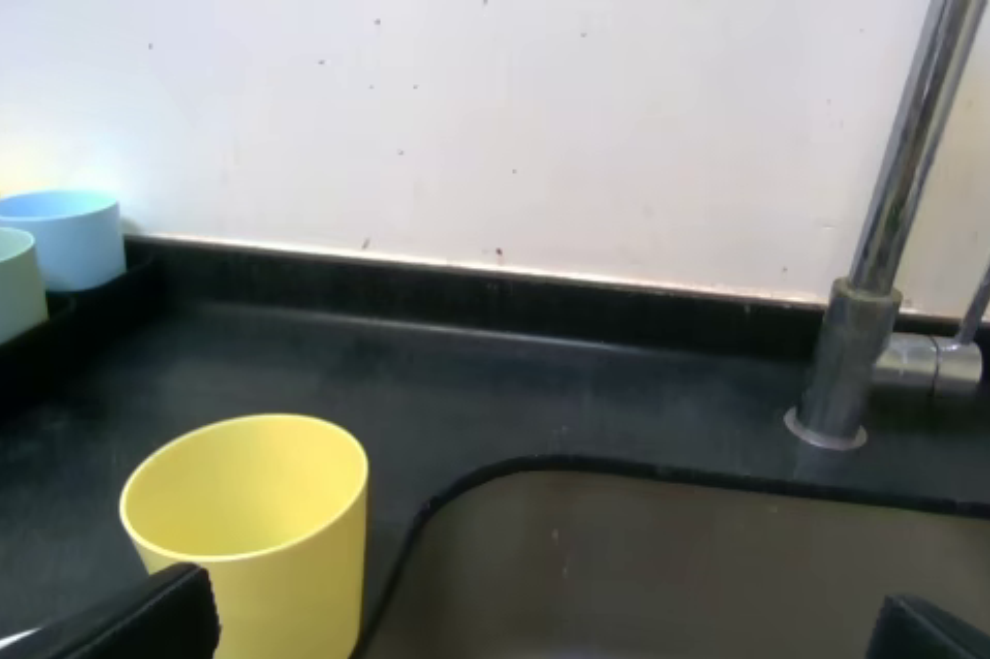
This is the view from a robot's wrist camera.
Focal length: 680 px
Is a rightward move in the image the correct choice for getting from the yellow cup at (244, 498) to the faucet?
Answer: Yes.
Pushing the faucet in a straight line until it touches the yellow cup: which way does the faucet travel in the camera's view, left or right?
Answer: Left.
